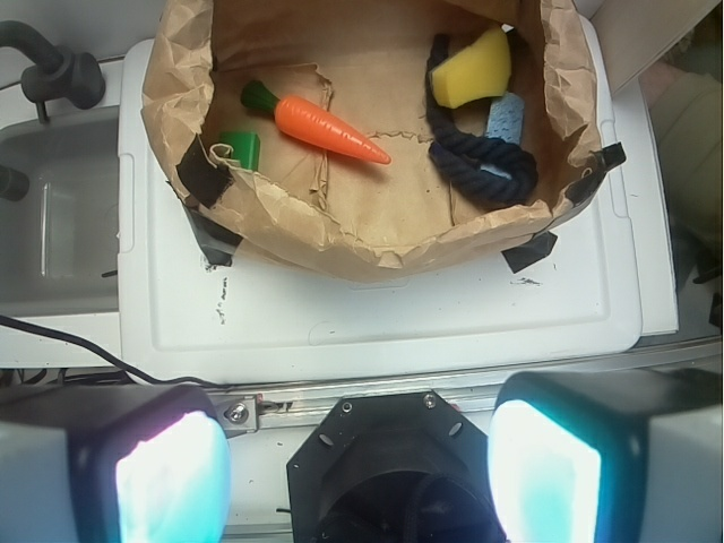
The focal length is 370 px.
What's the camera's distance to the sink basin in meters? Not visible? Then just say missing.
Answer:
0.328
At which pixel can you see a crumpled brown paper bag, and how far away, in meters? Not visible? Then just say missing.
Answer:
(x=338, y=242), 0.171 metres
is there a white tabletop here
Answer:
Yes.
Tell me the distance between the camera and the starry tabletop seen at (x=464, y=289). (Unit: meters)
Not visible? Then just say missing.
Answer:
missing
